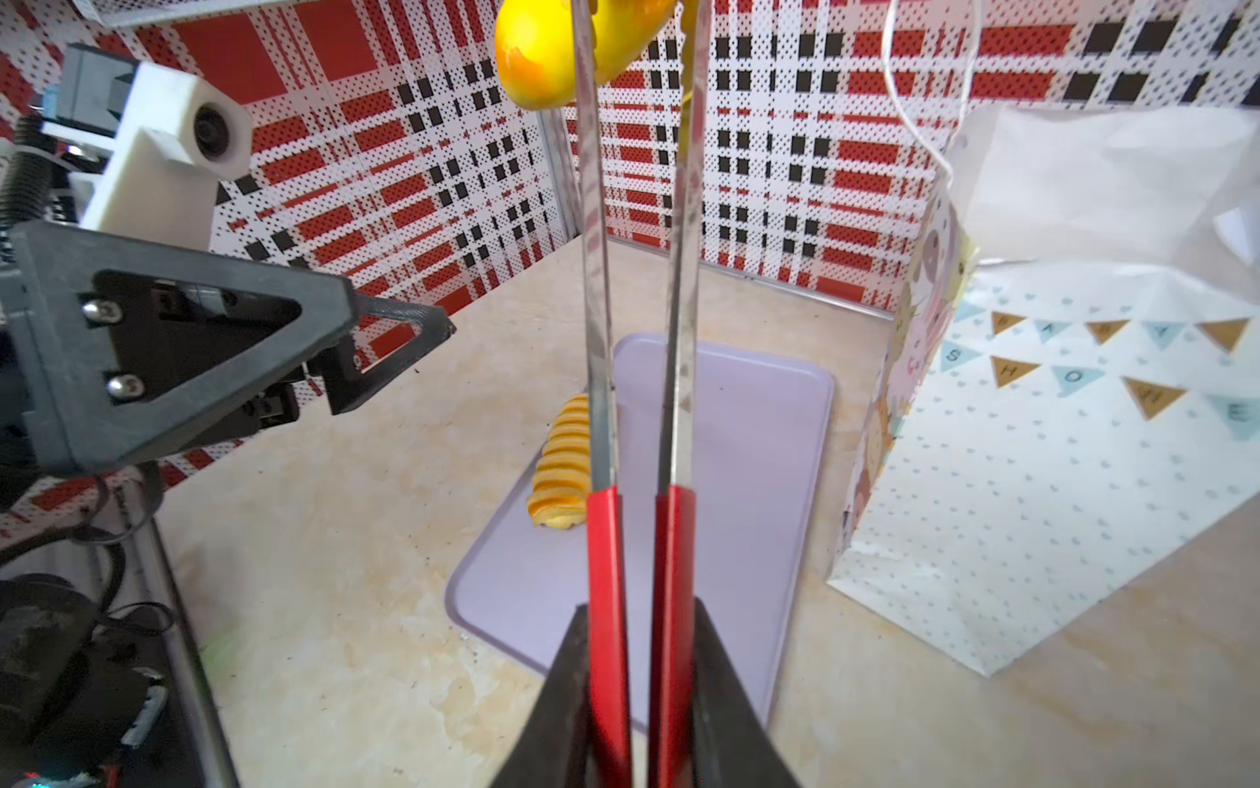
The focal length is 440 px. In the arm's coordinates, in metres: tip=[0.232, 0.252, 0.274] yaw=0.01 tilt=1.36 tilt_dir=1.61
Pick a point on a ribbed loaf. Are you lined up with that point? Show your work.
Ribbed loaf: at (563, 463)
Spot straight below the gripper: (633, 637)
Gap right in the image ≈ -0.092 m
Gap up in the image ≈ 0.233 m
Image right, in the arm's axes = (cos(yaw), sin(yaw)) = (cos(0.01), sin(0.01)) = (1.000, 0.010)
Image up, in the arm's axes = (-sin(yaw), cos(yaw)) = (-0.010, 1.000)
Move = gap right × image right + gap up × image up = -0.092 × (1.000, 0.010) + 0.233 × (-0.010, 1.000) = (-0.094, 0.232) m
Goal = tip + move = (0.232, 0.252) + (-0.094, 0.232) = (0.138, 0.484) m
Distance to move = √((-0.094)² + 0.232²) = 0.250 m
Lined up (within 0.02 m)? 0.250 ≥ 0.02, so no
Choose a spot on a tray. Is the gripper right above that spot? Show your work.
Tray: at (743, 444)
Spot straight below the gripper: (633, 637)
Gap right in the image ≈ 0.082 m
Gap up in the image ≈ 0.273 m
Image right, in the arm's axes = (cos(yaw), sin(yaw)) = (cos(0.01), sin(0.01)) = (1.000, 0.010)
Image up, in the arm's axes = (-sin(yaw), cos(yaw)) = (-0.010, 1.000)
Move = gap right × image right + gap up × image up = 0.082 × (1.000, 0.010) + 0.273 × (-0.010, 1.000) = (0.079, 0.274) m
Goal = tip + move = (0.232, 0.252) + (0.079, 0.274) = (0.311, 0.526) m
Distance to move = √(0.079² + 0.274²) = 0.285 m
Lined up (within 0.02 m)? 0.285 ≥ 0.02, so no
